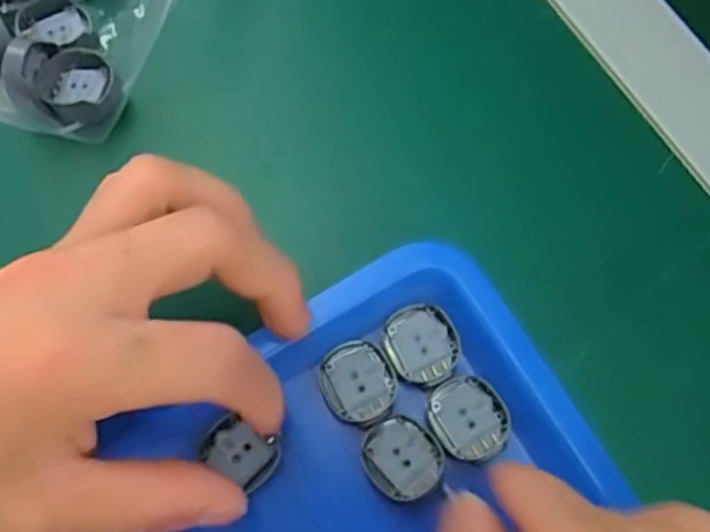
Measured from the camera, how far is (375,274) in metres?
0.246

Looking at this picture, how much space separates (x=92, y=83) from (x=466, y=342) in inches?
6.87

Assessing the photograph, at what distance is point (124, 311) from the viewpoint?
188 millimetres

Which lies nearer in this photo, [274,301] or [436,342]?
[274,301]

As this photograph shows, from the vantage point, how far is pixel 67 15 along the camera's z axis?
0.973 ft

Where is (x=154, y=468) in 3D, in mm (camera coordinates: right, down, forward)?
(-58, 58, 205)

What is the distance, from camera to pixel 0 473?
178mm

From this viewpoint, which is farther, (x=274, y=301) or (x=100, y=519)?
(x=274, y=301)

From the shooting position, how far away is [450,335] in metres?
0.257

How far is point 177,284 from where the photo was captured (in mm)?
201

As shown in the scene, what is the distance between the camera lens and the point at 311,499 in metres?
0.259

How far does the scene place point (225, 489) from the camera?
212 millimetres

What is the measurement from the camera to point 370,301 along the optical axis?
9.76 inches

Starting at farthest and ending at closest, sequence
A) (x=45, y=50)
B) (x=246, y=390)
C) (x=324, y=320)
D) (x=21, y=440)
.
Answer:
(x=45, y=50) → (x=324, y=320) → (x=246, y=390) → (x=21, y=440)

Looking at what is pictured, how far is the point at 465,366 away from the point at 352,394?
41 millimetres

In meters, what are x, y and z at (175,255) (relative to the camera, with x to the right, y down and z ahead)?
(-0.049, -0.003, 0.198)

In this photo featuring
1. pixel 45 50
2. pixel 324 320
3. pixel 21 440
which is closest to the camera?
pixel 21 440

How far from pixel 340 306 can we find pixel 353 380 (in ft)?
0.092

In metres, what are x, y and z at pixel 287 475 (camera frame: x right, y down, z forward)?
(-0.025, 0.076, 0.261)

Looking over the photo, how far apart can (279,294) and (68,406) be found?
68mm

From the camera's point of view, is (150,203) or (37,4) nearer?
(150,203)

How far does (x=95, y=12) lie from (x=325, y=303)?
166mm

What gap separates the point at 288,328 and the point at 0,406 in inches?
3.43
